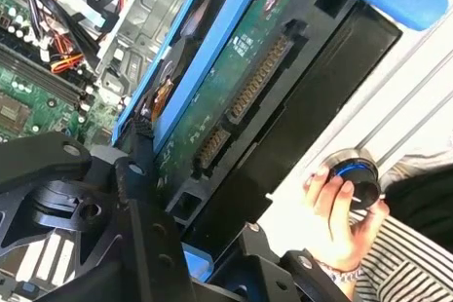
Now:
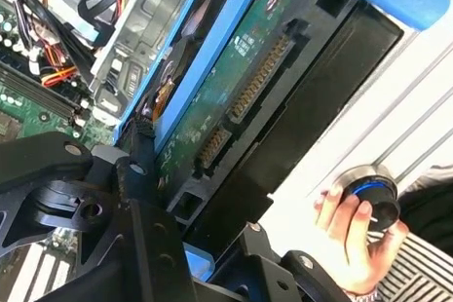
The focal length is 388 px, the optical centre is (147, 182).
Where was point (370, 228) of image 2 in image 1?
[352, 206]
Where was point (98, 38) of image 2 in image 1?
[105, 25]
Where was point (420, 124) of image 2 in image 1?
[398, 110]
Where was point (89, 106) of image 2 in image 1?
[93, 92]
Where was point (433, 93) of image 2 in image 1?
[409, 81]
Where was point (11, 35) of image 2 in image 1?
[22, 27]
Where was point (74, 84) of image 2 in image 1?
[80, 72]
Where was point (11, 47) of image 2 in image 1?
[22, 37]
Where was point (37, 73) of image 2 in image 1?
[47, 60]
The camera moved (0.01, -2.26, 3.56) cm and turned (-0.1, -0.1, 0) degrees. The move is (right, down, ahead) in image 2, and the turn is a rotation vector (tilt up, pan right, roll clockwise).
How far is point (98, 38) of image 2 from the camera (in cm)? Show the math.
Match in image 1: (105, 25)
Lens distortion: small
Corrected for the turn = (105, 25) rotated by (0.1, 0.1, 0) degrees = (106, 24)
Shift in y = 24 - 38 = -14 px
Pixels from centre = 24 - 182 = -158 px
Depth = (focal length · move down - pixels from centre · move ahead) / shift = (388 · (-2.26) - (-158) · 3.56) / (-14) = (-876.88 - (-562.48)) / (-14) = -314.4 / (-14) = 22.5 cm
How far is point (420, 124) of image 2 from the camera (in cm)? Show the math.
Match in image 1: (398, 110)
Lens distortion: too large to triangulate
Depth ≈ 42.3 cm
